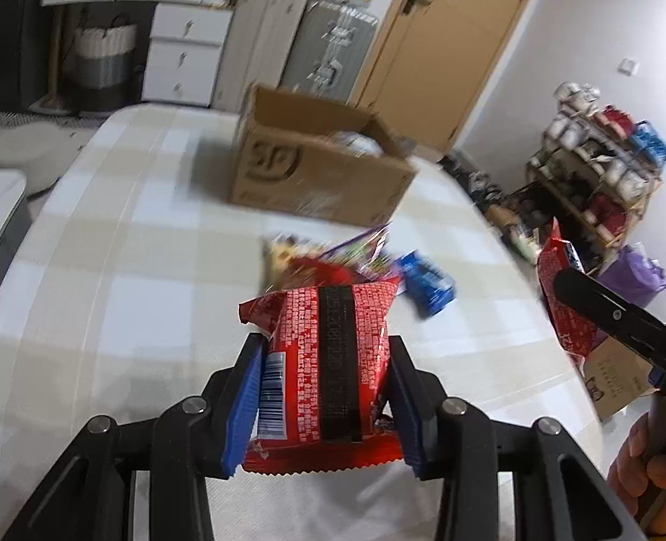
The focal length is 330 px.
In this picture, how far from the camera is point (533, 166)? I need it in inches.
72.4 inches

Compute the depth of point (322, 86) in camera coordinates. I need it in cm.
162.7 centimetres

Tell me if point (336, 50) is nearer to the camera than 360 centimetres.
Yes

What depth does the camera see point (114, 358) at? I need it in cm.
23.0 centimetres

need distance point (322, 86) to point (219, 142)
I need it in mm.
1363 millimetres

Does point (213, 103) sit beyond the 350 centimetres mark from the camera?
No

